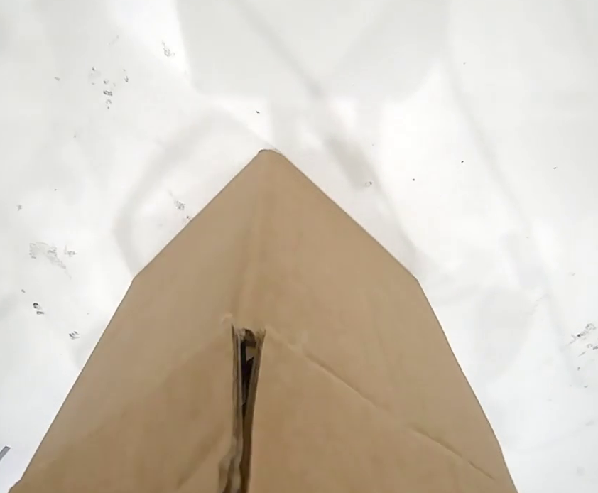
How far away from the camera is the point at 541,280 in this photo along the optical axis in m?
0.14

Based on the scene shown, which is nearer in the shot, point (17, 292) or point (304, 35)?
point (304, 35)

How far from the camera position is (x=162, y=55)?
95 mm

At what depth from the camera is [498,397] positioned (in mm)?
185

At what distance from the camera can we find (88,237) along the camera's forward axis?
12.6cm

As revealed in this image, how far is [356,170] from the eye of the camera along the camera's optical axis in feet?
0.38

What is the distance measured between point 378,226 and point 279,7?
0.08 metres

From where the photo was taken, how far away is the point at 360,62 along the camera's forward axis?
98 mm

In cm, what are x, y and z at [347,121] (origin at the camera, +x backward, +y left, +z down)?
(-10.7, -1.3, -3.8)

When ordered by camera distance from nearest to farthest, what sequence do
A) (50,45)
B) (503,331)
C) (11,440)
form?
(50,45)
(503,331)
(11,440)

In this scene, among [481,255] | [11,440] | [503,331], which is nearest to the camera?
[481,255]

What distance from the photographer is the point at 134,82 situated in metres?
0.10

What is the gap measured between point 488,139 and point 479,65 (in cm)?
2.3

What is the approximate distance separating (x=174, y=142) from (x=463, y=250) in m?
0.11

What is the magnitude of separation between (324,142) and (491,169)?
5.7 cm

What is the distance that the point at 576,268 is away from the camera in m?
0.14

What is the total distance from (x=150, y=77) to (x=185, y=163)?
0.03 metres

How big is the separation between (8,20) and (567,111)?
16.8cm

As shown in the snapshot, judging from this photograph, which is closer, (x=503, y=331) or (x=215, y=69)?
(x=215, y=69)

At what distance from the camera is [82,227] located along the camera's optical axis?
124 millimetres

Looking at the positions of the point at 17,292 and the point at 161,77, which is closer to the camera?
the point at 161,77

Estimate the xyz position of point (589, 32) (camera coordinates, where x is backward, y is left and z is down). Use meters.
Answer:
(-0.095, -0.081, -0.060)

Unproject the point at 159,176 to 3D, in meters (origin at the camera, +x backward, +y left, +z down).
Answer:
(-0.115, 0.050, -0.023)
